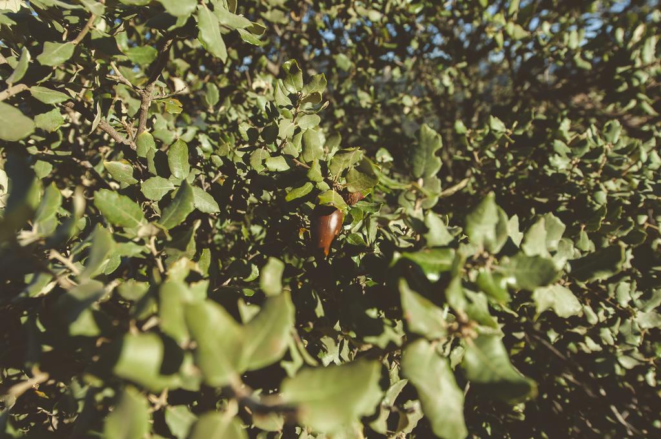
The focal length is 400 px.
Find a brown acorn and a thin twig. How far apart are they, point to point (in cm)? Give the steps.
Brown acorn: at (325, 226), depth ≈ 20.3 cm
Thin twig: at (152, 85), depth ≈ 21.9 cm
Offset in the image plane ≈ 12.3 cm
Depth offset = 21.9 − 20.3 = 1.6 cm
Straight-line distance = √(offset in the image plane² + depth offset²) = √(12.3² + 1.6²) = 12.4 cm
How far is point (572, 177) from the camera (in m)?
0.310
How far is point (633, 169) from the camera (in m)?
0.309
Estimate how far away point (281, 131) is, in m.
0.222
